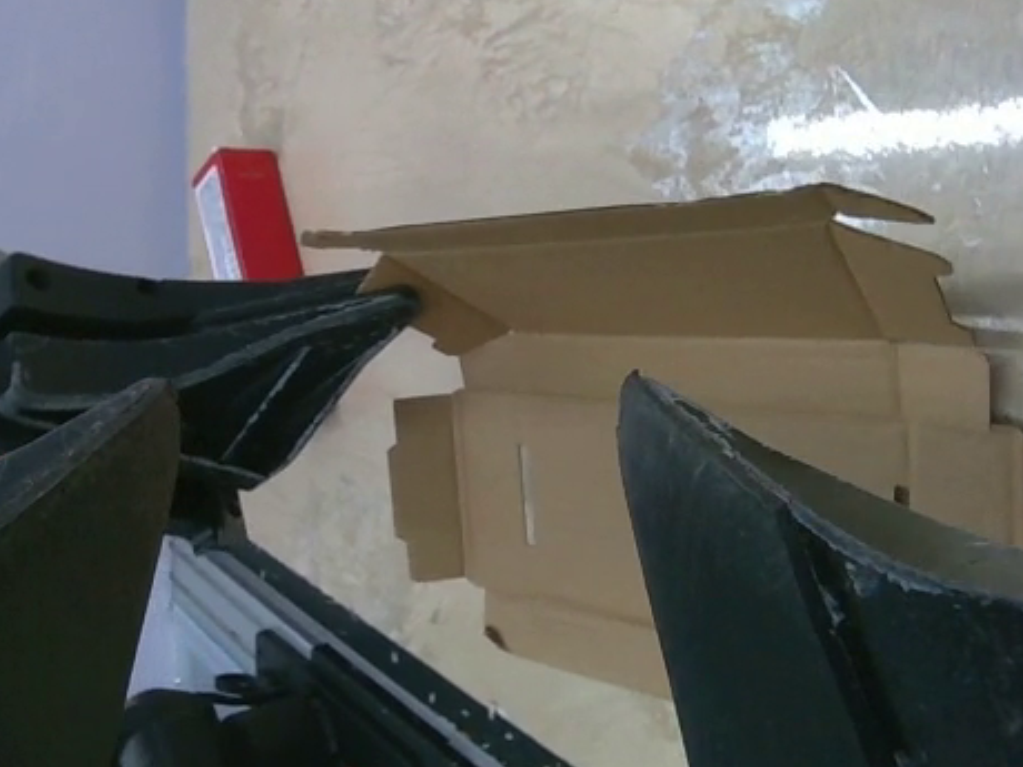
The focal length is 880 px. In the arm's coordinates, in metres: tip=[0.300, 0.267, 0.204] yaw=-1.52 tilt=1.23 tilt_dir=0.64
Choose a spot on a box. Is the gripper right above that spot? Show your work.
Box: at (801, 323)
Where the gripper would land: (929, 363)
Gap right in the picture ≈ -0.022 m
Gap up in the picture ≈ 0.011 m
Picture right, in the arm's axes = (cos(yaw), sin(yaw)) = (cos(-1.52), sin(-1.52)) = (0.051, -0.999)
Picture up, in the arm's axes = (-sin(yaw), cos(yaw)) = (0.999, 0.051)
Move = gap right · picture right + gap up · picture up = -0.022 · (0.051, -0.999) + 0.011 · (0.999, 0.051) = (0.010, 0.023) m
New position = tip + move = (0.300, 0.267) + (0.010, 0.023) = (0.310, 0.290) m
Length of the move = √(0.010² + 0.023²) = 0.025 m
Lined up (within 0.02 m)? 0.025 ≥ 0.02, so no
